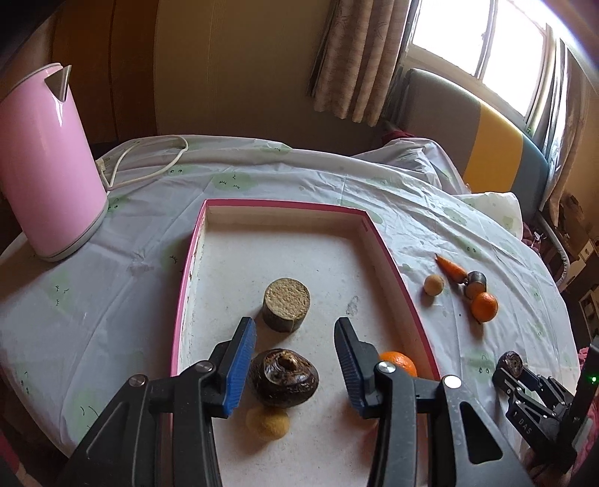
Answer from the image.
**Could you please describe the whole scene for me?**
A table covered with a pale patterned cloth holds a shallow white tray with a pink rim, containing a tan cylindrical chunk, a dark shiny round item, a small yellowish round item and an orange one. A pink kettle stands to the left, and a few more small food-like items lie on the cloth to the right, where another black gripper is also visible. Behind the table are a chair, a curtain and a bright window.

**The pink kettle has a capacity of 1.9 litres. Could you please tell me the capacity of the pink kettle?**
The pink kettle has a capacity of 1.9 litres.

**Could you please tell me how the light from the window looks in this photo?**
Very bright and overexposed.

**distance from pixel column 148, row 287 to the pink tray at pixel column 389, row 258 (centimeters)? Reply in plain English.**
Around 23.7 cm.

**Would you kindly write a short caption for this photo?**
A black robotic gripper reaches over a pink-rimmed tray of small food-like items on a cloth-covered table.

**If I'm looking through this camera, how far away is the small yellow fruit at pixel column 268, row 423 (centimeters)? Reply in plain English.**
Roughly 11.2 cm from the viewpoint.

